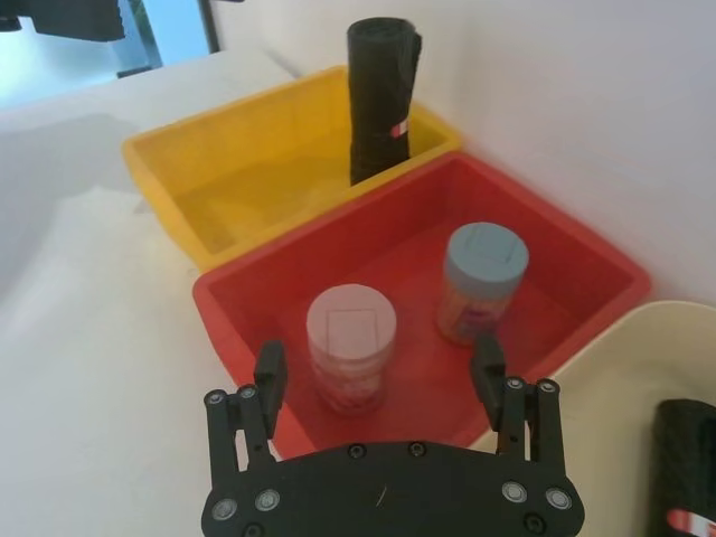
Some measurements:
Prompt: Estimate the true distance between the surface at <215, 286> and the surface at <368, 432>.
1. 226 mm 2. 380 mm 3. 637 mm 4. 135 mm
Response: 4

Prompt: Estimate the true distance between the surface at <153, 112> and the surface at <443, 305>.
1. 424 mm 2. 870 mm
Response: 1

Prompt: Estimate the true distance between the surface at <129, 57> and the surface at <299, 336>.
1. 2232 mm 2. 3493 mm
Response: 1

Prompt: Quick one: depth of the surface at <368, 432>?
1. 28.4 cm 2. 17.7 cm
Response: 1

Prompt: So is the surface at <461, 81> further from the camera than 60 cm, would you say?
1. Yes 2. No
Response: 2

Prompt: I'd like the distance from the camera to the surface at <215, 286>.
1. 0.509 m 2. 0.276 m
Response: 2

